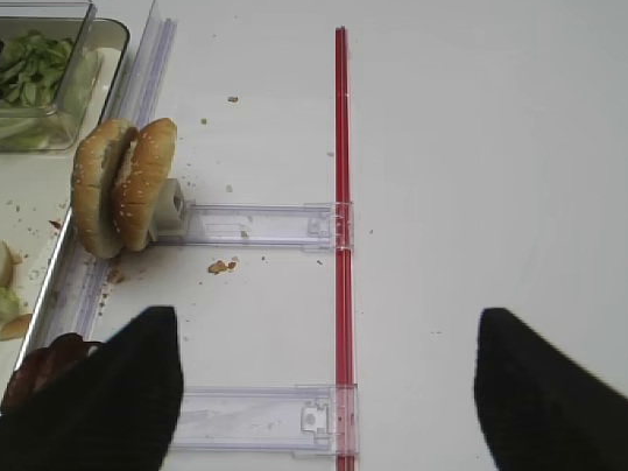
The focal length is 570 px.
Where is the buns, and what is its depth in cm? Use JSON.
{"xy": [124, 187], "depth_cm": 33.6}
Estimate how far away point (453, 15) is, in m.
0.566
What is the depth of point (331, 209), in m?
0.421
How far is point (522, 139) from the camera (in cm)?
46.8
